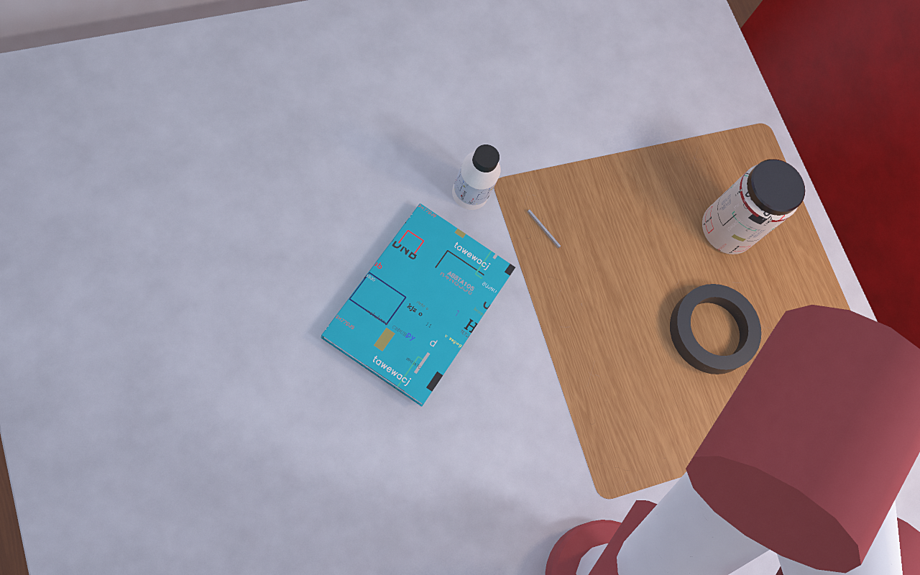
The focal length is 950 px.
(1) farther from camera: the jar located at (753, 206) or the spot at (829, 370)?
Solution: jar located at (753, 206)
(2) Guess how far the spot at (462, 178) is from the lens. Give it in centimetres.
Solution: 113.1
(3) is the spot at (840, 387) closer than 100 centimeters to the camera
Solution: Yes.
